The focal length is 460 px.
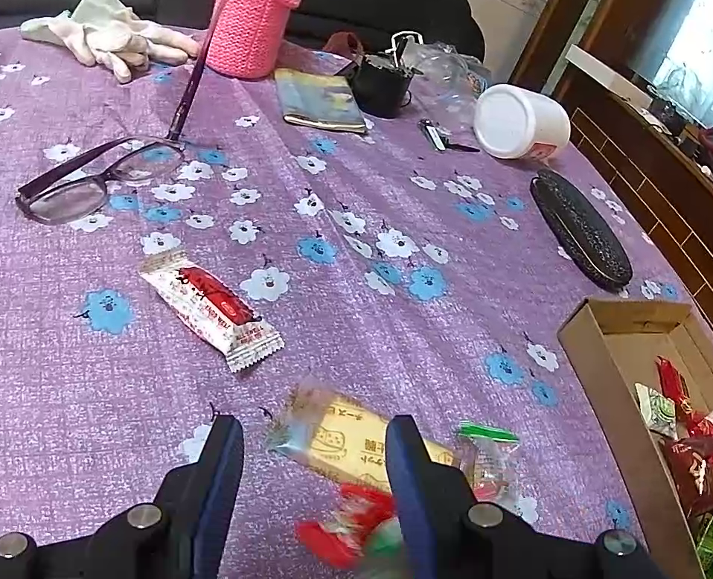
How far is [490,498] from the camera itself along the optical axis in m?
0.195

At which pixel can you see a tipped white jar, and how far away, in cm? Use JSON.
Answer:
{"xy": [519, 120], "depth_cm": 45.6}

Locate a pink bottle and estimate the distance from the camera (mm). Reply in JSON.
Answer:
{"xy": [255, 9], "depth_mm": 376}

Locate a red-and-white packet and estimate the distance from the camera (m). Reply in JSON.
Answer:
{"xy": [210, 310], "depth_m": 0.203}

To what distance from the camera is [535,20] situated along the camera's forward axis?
1.576m

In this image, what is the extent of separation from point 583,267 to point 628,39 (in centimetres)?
132.9

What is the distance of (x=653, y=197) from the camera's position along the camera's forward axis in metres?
0.971

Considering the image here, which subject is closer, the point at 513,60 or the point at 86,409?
the point at 86,409

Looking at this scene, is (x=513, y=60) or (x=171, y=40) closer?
(x=171, y=40)

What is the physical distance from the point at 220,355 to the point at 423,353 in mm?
107

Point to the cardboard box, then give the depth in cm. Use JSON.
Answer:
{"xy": [631, 321], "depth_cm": 34.1}

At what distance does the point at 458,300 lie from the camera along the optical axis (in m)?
0.289

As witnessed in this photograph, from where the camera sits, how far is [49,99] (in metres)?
0.305

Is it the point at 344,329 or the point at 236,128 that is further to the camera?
the point at 236,128

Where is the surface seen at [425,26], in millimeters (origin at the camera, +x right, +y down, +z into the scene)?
(241, -859, 1311)

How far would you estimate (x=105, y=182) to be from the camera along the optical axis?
0.257 m

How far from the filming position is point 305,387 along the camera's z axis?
0.204m

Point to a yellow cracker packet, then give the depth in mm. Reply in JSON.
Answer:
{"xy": [348, 437], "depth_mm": 193}

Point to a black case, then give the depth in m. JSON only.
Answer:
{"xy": [579, 232], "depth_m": 0.393}

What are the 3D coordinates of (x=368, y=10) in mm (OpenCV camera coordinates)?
(56, -869, 1239)

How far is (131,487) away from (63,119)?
11.57 inches

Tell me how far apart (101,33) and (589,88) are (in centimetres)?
134.5

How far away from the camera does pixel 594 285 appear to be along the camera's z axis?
15.06 inches
